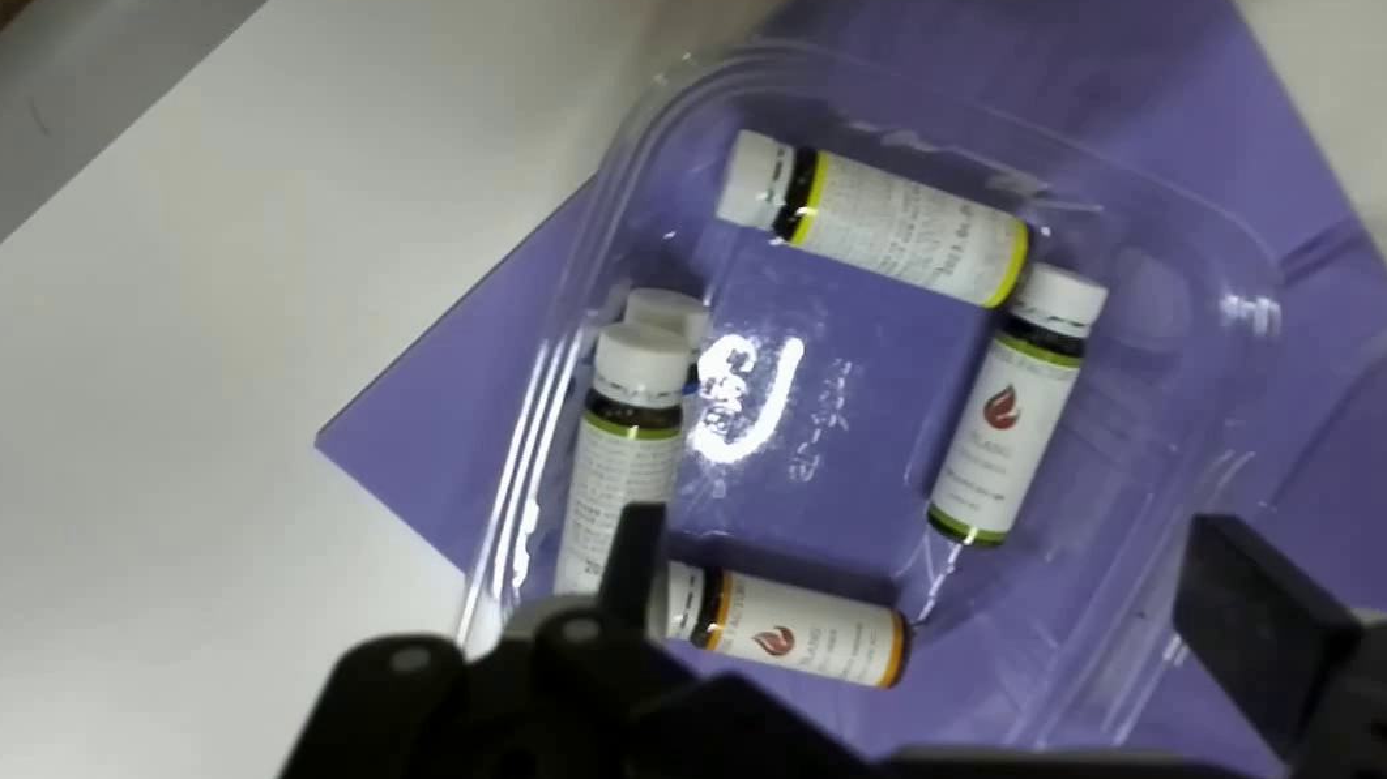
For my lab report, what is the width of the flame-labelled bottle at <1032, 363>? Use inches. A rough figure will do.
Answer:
1
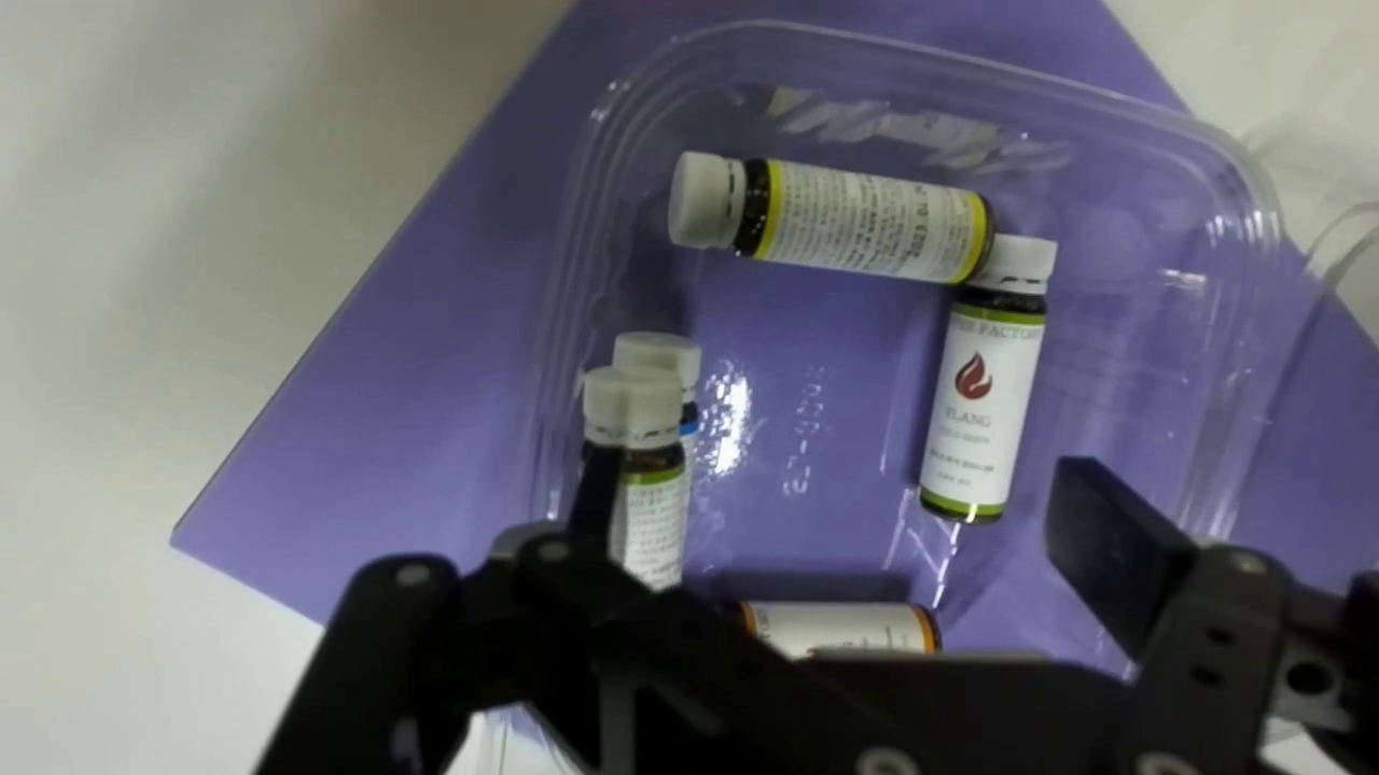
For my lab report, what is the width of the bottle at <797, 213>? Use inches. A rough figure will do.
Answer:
1
